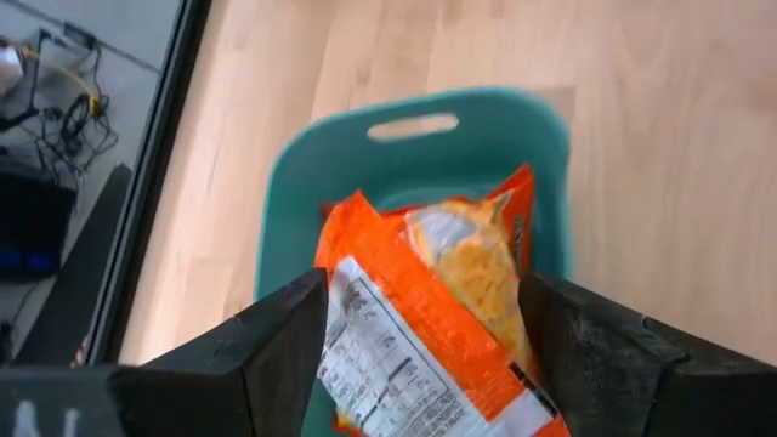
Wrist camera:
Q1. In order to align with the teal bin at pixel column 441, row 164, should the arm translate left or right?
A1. right

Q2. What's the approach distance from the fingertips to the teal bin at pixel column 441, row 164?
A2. 12.5cm

